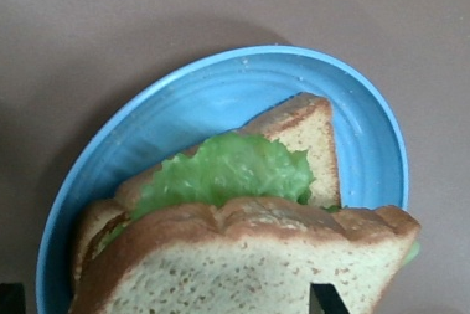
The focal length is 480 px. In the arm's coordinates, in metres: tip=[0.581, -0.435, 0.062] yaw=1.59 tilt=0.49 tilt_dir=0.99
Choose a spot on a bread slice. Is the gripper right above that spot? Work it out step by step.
Bread slice: at (190, 309)
Spot straight below the gripper: (166, 289)
Gap right in the image ≈ 0.009 m
Gap up in the image ≈ -0.012 m
Image right, in the arm's axes = (cos(yaw), sin(yaw)) = (cos(1.59), sin(1.59)) = (-0.019, 1.000)
Image up, in the arm's axes = (-sin(yaw), cos(yaw)) = (-1.000, -0.019)
Move = gap right × image right + gap up × image up = 0.009 × (-0.019, 1.000) + (-0.012) × (-1.000, -0.019) = (0.012, 0.009) m
New position = tip + move = (0.581, -0.435) + (0.012, 0.009) = (0.593, -0.426) m
Length of the move = √(0.012² + 0.009²) = 0.015 m
Lined up (within 0.02 m)? 0.015 < 0.02, so yes
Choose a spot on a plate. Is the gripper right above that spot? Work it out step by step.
Plate: at (223, 89)
Spot straight below the gripper: (166, 289)
Gap right in the image ≈ 0.052 m
Gap up in the image ≈ 0.048 m
Image right, in the arm's axes = (cos(yaw), sin(yaw)) = (cos(1.59), sin(1.59)) = (-0.019, 1.000)
Image up, in the arm's axes = (-sin(yaw), cos(yaw)) = (-1.000, -0.019)
Move = gap right × image right + gap up × image up = 0.052 × (-0.019, 1.000) + 0.048 × (-1.000, -0.019) = (-0.049, 0.051) m
New position = tip + move = (0.581, -0.435) + (-0.049, 0.051) = (0.532, -0.384) m
Length of the move = √((-0.049)² + 0.051²) = 0.071 m
Lined up (within 0.02 m)? 0.071 ≥ 0.02, so no
